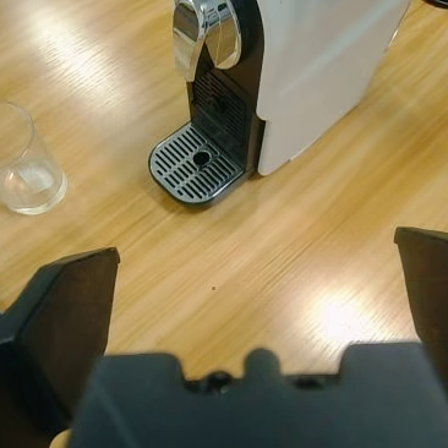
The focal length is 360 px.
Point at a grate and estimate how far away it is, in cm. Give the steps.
Location: (189, 165)
Edge pixels: (162, 141), (220, 192)
Size in the image = sqrt((220 - 162)^2 + (192 - 141)^2) = 77 px
Actual size ≈ 8.3 cm
Distance from the camera = focal length * actual size / size in the image = 360 * 8.3 / 77 = 38.8 cm
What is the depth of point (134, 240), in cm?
37.5
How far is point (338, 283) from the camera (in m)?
0.38
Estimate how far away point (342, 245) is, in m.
0.40
